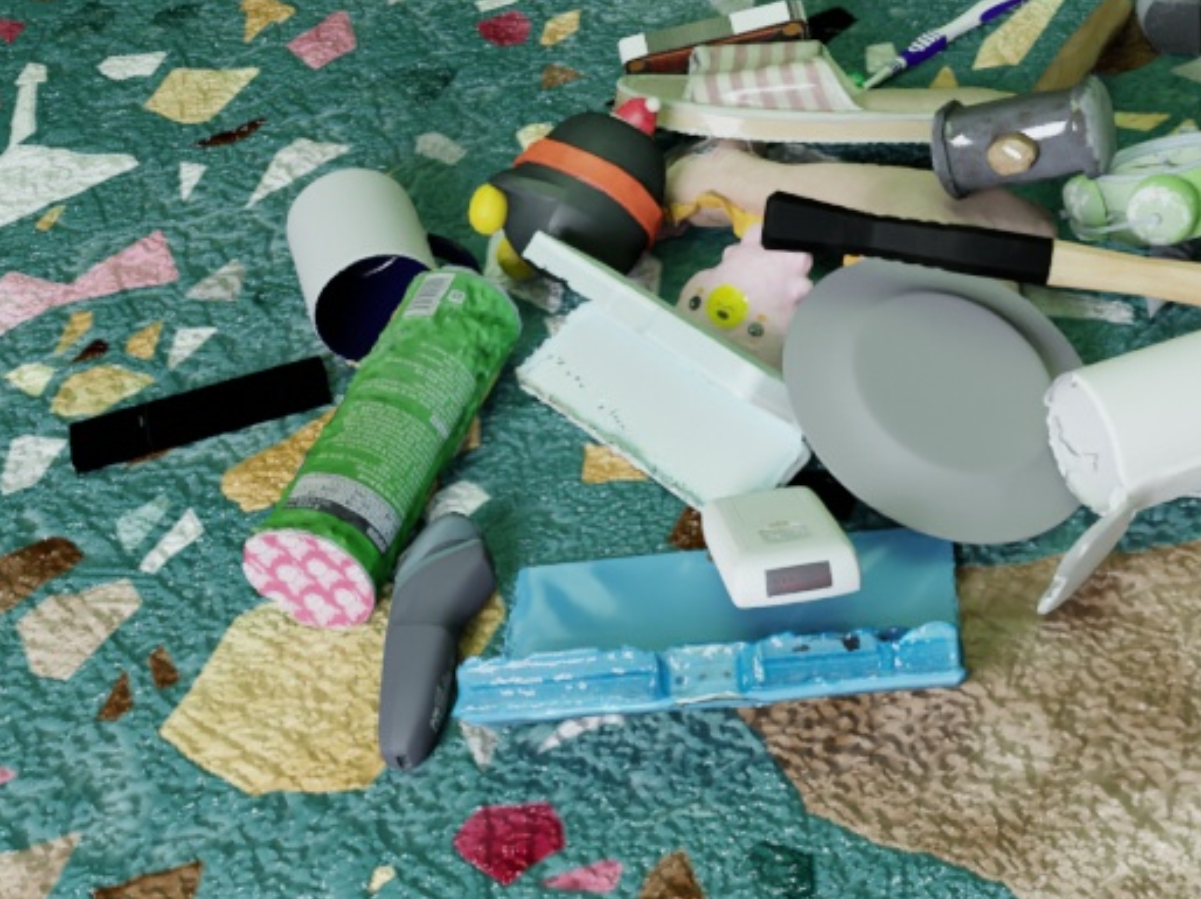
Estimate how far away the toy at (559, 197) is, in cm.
128.4
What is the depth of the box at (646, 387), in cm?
116.7
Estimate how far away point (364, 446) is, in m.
1.123
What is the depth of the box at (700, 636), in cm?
102.7
